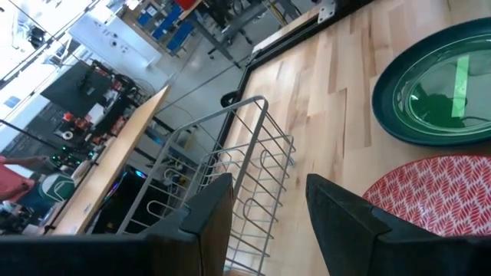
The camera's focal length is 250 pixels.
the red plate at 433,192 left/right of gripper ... right
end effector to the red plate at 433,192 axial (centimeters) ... 14.9
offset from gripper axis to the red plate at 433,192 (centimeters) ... 20.3 right / 9.7 down
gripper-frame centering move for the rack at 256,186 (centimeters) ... 0.7 right / 20.7 down
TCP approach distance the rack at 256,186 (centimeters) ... 34.9
